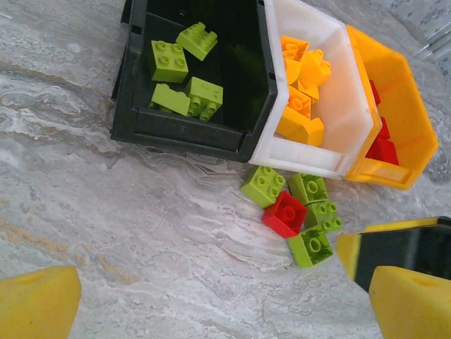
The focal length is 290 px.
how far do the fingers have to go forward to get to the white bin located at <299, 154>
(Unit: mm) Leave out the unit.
195
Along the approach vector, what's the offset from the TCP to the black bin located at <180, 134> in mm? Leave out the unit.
154
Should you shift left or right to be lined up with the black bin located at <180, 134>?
left
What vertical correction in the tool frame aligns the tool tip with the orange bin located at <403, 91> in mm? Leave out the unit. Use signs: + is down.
-3
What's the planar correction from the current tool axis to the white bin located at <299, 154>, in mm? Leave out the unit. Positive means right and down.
[73, 35]
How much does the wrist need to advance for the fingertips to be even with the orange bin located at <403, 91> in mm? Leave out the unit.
329
